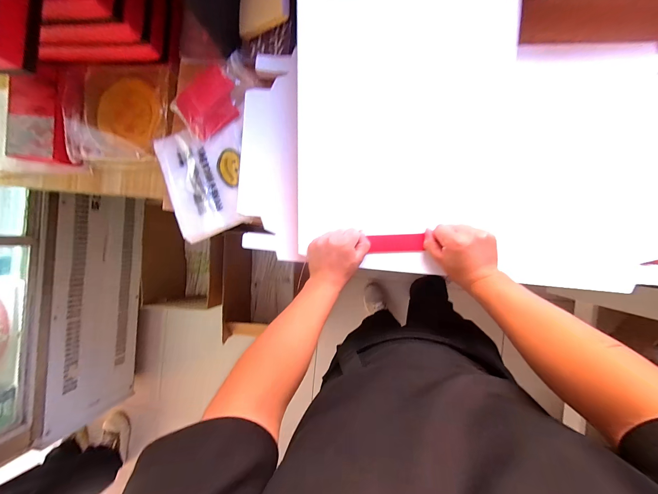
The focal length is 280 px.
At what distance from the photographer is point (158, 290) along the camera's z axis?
3.836 feet

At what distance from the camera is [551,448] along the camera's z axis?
8.51 inches

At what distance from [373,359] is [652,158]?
519 millimetres

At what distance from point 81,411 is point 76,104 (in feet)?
3.850

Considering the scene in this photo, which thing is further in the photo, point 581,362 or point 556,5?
point 556,5

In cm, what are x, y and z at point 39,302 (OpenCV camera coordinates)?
(-95.7, 18.4, 91.3)

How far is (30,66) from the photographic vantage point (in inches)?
16.17

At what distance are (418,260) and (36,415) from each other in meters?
1.342

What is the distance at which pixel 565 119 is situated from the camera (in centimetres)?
45.5

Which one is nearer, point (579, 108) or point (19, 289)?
point (579, 108)

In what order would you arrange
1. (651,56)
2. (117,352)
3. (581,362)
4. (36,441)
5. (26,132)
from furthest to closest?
(117,352) → (36,441) → (26,132) → (651,56) → (581,362)

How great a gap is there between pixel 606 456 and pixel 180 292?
1.364 metres

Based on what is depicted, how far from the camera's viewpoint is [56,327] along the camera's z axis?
980 millimetres

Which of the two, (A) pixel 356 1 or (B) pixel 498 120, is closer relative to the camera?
(A) pixel 356 1

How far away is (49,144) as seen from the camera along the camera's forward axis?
56.4 cm

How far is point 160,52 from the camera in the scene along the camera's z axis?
1.778 feet

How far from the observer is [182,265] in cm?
124.7

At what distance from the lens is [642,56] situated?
0.404 m

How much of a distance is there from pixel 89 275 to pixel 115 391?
55.9cm

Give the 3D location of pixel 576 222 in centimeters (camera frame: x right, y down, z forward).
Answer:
(41.7, -4.1, 46.5)

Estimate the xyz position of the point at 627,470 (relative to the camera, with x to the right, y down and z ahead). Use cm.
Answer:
(20.9, 15.6, 19.3)

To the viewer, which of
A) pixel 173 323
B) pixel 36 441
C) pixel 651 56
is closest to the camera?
pixel 651 56

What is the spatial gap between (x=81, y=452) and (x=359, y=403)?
1750 mm
